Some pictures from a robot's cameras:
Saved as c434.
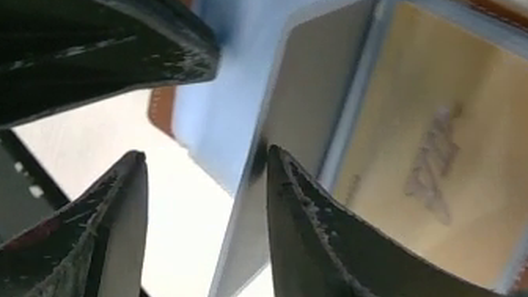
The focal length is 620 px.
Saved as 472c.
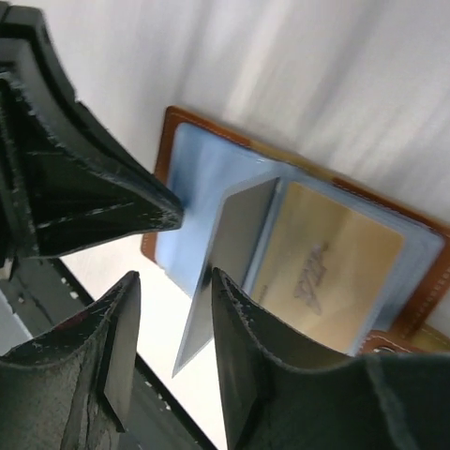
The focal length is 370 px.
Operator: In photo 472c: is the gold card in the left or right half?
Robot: Right.
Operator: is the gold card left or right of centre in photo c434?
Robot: Right.
